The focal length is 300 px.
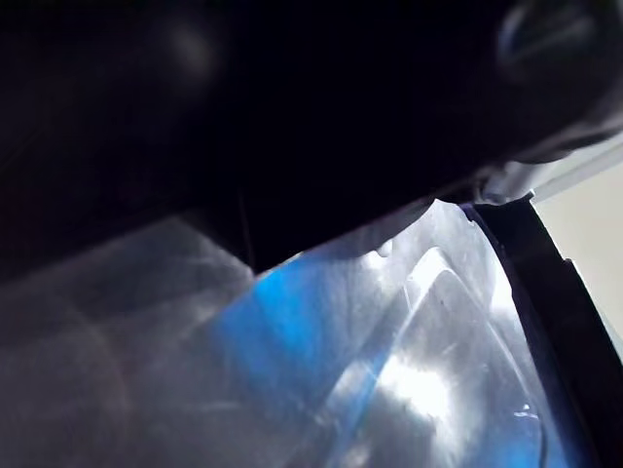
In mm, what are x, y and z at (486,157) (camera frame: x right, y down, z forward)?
(38, -21, 69)

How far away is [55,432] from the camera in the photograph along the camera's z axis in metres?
0.104

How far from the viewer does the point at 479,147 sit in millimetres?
69

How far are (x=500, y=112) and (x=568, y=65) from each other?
0.013 m

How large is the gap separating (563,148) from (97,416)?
0.166 metres

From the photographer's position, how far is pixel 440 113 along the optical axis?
71 millimetres

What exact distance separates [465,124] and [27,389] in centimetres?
16.1

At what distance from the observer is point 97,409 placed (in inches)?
4.54

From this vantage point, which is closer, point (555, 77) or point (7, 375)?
point (555, 77)

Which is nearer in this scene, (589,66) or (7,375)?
(589,66)

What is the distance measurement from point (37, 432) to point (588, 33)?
0.594 feet

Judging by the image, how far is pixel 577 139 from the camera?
63 mm

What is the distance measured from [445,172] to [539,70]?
1.00 inches

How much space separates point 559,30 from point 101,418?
0.175m

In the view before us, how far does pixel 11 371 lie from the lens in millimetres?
106

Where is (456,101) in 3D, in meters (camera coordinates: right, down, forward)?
(0.030, -0.033, 0.066)

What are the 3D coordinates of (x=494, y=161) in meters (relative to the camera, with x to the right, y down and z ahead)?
(0.039, -0.020, 0.068)

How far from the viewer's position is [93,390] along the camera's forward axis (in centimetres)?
11.8

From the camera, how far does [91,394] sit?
4.59 inches

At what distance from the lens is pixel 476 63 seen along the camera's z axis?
6.0cm
